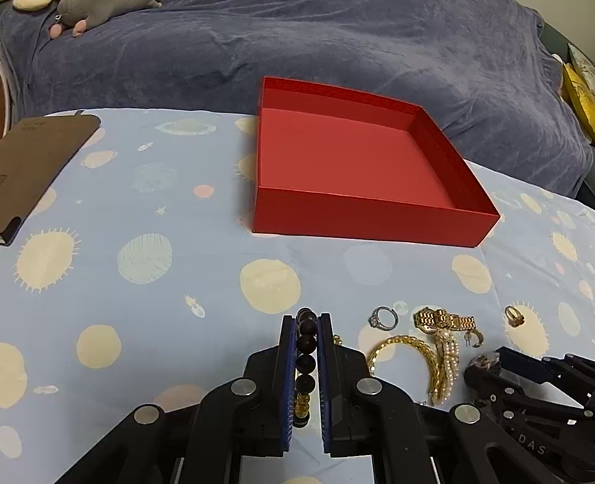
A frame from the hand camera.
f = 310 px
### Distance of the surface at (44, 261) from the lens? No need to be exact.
8 in.

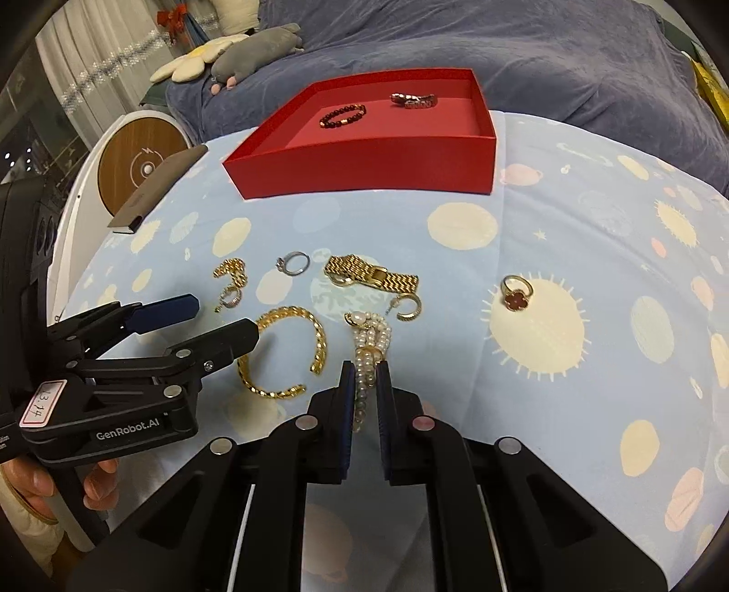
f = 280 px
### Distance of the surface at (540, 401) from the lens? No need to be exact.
4 in.

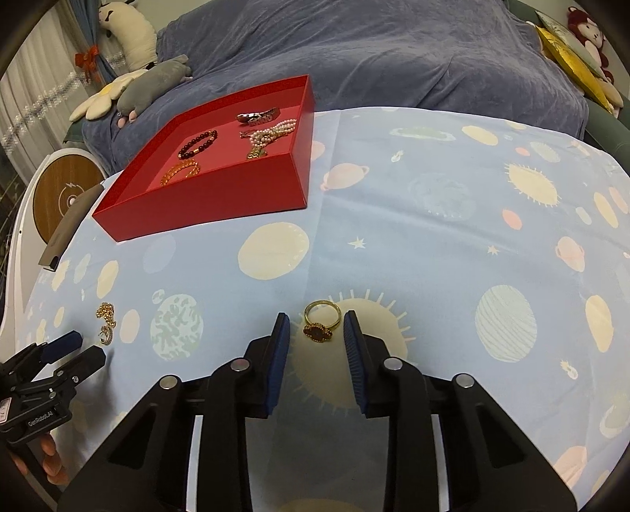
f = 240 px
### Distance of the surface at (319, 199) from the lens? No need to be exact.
7 in.

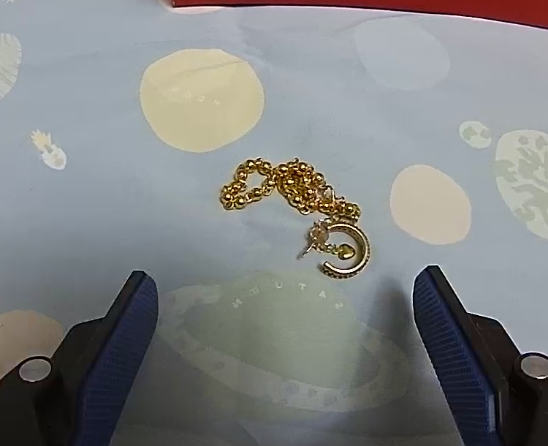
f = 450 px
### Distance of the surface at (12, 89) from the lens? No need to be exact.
6 in.

